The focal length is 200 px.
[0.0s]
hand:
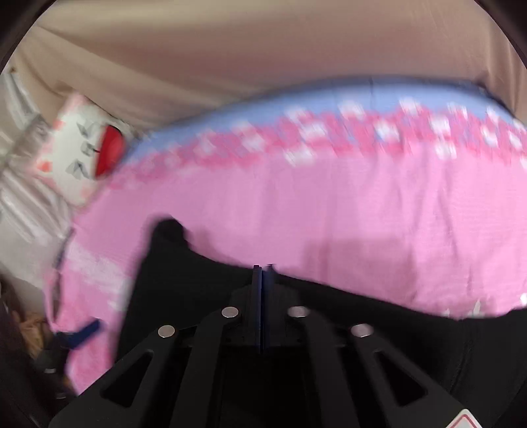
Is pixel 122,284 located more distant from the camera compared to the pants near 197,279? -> yes
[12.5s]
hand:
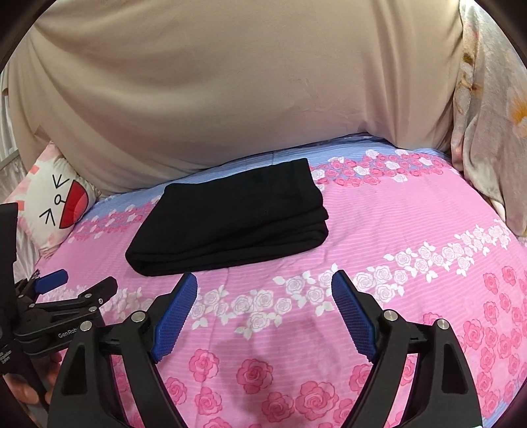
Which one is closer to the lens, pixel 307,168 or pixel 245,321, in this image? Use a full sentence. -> Checking pixel 307,168 against pixel 245,321, the one with less depth is pixel 245,321.
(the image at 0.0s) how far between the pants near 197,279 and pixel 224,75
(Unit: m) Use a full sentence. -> Going straight from the pants near 197,279 to pixel 224,75 covers 0.35 metres.
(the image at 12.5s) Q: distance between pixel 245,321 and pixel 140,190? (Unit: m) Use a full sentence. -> Taking depth into account, pixel 245,321 and pixel 140,190 are 0.56 metres apart.
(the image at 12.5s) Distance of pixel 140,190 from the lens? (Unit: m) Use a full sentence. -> The image puts pixel 140,190 at a depth of 0.56 metres.
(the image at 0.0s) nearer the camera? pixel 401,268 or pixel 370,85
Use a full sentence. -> Depth-wise, of pixel 401,268 and pixel 370,85, the nearer is pixel 401,268.
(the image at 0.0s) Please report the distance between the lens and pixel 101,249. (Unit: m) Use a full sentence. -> Pixel 101,249 has a depth from the camera of 0.27 metres.
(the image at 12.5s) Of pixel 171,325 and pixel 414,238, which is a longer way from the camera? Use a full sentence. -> From the camera's viewpoint, the farther of pixel 171,325 and pixel 414,238 is pixel 414,238.
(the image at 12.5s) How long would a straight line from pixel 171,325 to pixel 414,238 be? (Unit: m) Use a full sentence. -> A straight line from pixel 171,325 to pixel 414,238 would be 0.30 metres long.
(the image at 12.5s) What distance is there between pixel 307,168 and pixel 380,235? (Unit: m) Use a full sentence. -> In the real scene, pixel 307,168 and pixel 380,235 are separated by 0.16 metres, point to point.
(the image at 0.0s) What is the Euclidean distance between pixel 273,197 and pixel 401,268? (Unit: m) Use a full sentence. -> distance from pixel 273,197 to pixel 401,268 is roughly 0.14 metres
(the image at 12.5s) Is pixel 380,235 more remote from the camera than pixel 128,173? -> no
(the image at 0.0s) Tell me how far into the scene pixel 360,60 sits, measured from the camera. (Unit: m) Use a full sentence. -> The distance between the camera and pixel 360,60 comes out to 0.22 metres.
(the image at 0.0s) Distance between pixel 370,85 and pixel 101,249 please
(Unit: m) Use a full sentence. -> A string stretched from pixel 370,85 to pixel 101,249 would measure 0.56 metres.
